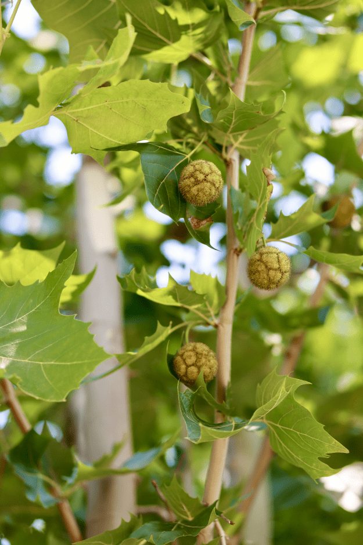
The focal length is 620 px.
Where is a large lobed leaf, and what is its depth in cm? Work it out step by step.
Pixel: (118, 115)
Edges: (67, 129), (186, 98)
Apparent size = sqrt((186 - 67)^2 + (129 - 98)^2) = 123 px
Real size ≈ 7.0 cm
Distance from the camera = focal length * real size / apparent size = 620 * 7.0 / 123 = 35.3 cm
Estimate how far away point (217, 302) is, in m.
0.395
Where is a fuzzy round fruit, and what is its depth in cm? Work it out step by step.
Pixel: (200, 182)
Edges: (197, 206), (204, 160)
Apparent size = sqrt((204 - 197)^2 + (206 - 160)^2) = 47 px
Real size ≈ 2.8 cm
Distance from the camera = focal length * real size / apparent size = 620 * 2.8 / 47 = 36.9 cm
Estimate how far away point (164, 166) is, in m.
0.380
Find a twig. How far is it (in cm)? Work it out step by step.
Pixel: (230, 298)
Edges: (205, 542), (250, 2)
Apparent size = sqrt((250 - 205)^2 + (542 - 2)^2) = 542 px
Real size ≈ 34.2 cm
Distance from the camera = focal length * real size / apparent size = 620 * 34.2 / 542 = 39.1 cm
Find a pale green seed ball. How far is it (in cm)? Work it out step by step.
Pixel: (269, 268)
Edges: (248, 276), (289, 260)
Apparent size = sqrt((289 - 248)^2 + (276 - 260)^2) = 44 px
Real size ≈ 2.7 cm
Distance from the camera = focal length * real size / apparent size = 620 * 2.7 / 44 = 38.0 cm
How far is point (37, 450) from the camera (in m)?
0.452
